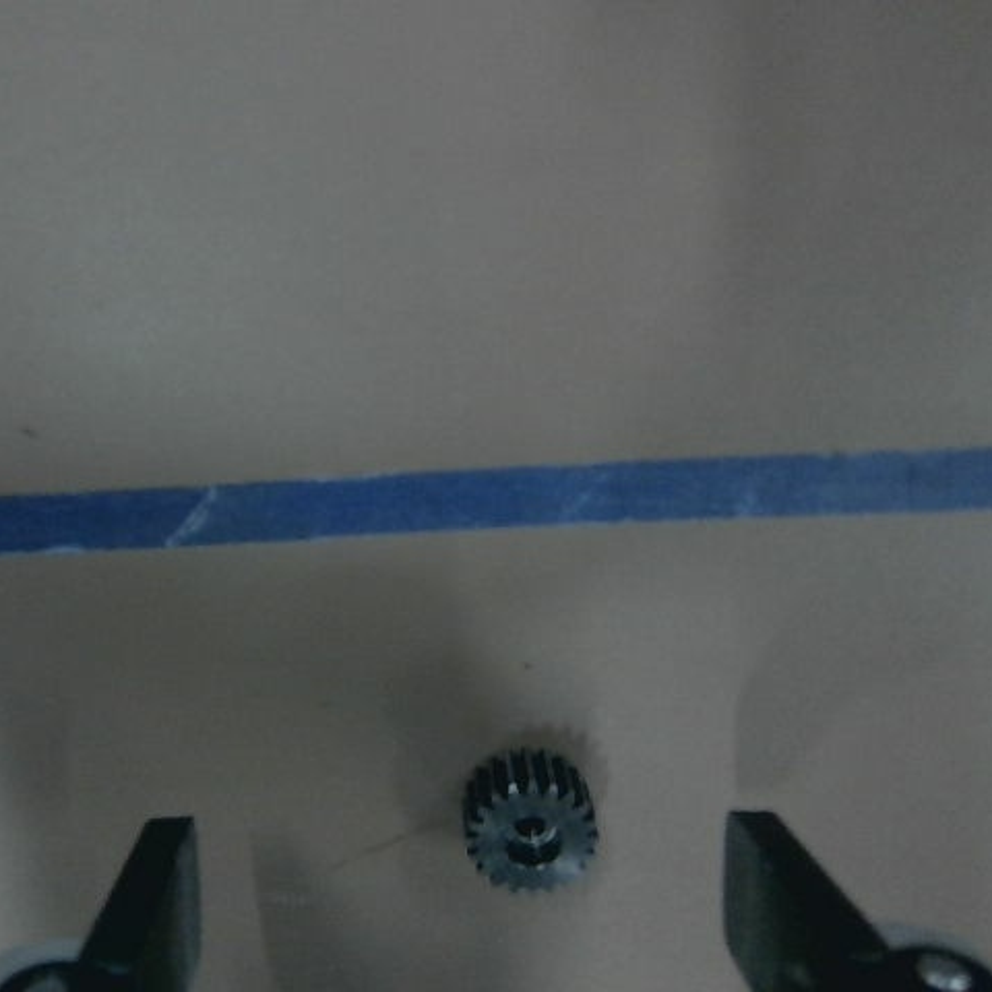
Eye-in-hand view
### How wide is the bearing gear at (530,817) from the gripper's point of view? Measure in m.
Roughly 0.021 m

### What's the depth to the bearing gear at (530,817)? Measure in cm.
Roughly 16.0 cm

